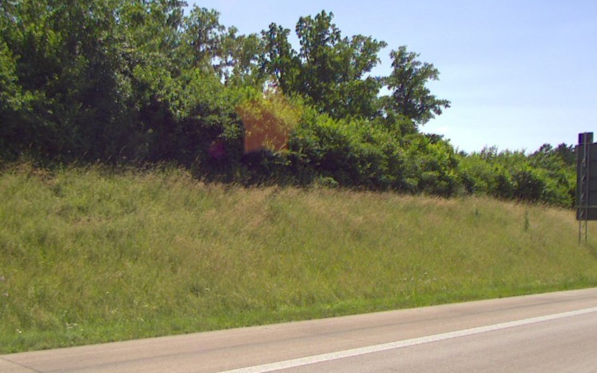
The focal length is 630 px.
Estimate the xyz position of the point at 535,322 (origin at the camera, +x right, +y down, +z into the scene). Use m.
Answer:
(4.37, 2.46, 12.38)

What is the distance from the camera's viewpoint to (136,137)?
71.2ft

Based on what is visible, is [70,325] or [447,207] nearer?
[70,325]

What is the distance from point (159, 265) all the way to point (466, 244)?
1690 cm

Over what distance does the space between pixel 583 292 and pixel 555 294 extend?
1563 millimetres

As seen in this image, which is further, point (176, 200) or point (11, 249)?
point (176, 200)

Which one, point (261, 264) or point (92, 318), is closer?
point (92, 318)

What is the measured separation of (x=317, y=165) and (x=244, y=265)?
13266 millimetres

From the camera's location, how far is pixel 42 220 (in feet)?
47.5

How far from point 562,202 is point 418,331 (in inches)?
1826

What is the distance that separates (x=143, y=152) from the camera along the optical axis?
70.6 ft

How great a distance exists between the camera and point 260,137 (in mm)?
26256

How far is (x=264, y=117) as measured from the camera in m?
26.8

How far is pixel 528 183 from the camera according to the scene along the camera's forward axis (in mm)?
49779

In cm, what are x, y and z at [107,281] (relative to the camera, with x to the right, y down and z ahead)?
(-417, 197, 1324)

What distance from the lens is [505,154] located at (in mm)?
51145

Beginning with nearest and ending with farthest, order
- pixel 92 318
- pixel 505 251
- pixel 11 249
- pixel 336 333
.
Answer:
pixel 336 333, pixel 92 318, pixel 11 249, pixel 505 251

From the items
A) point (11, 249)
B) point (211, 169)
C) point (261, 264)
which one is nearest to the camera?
point (11, 249)

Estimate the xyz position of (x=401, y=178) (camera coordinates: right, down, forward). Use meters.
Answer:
(5.22, -0.32, 34.04)

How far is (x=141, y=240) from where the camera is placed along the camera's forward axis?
1574 cm

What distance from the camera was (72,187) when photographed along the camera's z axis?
17484 mm

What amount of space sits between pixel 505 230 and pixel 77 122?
22271 millimetres

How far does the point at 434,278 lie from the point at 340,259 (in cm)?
337
